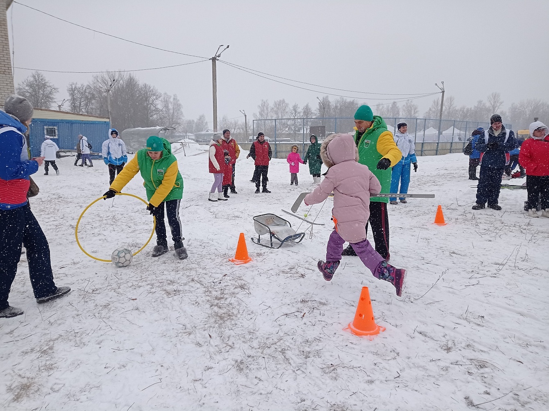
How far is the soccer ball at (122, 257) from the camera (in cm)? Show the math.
Edges: (111, 256), (133, 256)
Real size ≈ 31.6 cm
Size in pixels = 133 - 111 = 22 px
Focal length ≈ 310 px
Distance from the camera = focal length * real size / size in pixels = 310 * 31.6 / 22 = 445.3 cm
